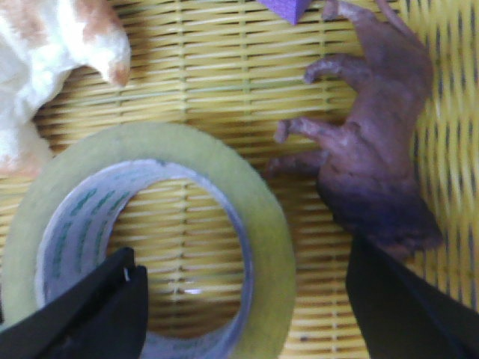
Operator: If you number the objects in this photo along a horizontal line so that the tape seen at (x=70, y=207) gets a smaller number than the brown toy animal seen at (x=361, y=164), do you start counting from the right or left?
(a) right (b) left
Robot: (b)
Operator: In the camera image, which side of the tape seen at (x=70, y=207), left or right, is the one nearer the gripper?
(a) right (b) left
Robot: (a)
